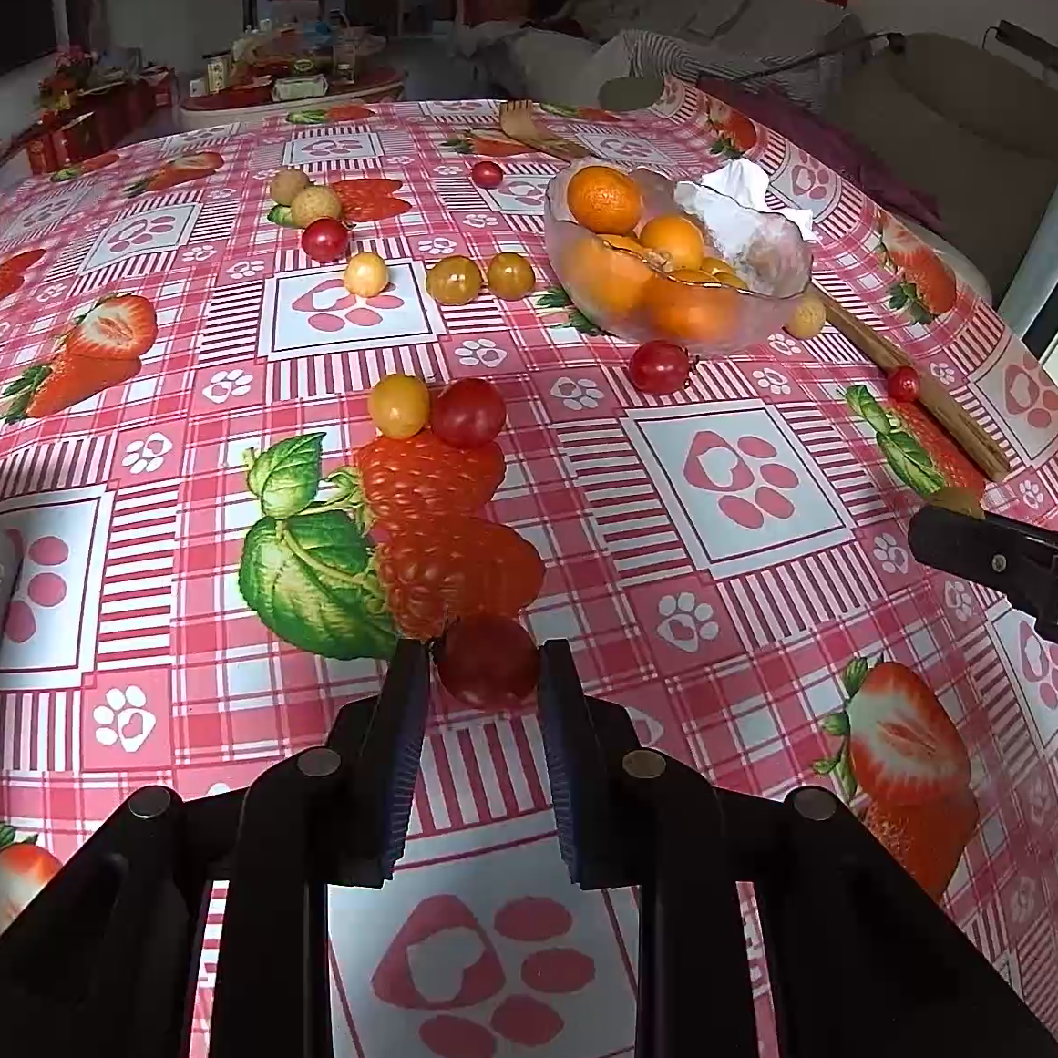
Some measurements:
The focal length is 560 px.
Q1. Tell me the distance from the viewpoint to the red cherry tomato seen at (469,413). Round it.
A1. Close to 17 centimeters.

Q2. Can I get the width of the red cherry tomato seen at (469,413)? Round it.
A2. The red cherry tomato seen at (469,413): about 2 centimeters.

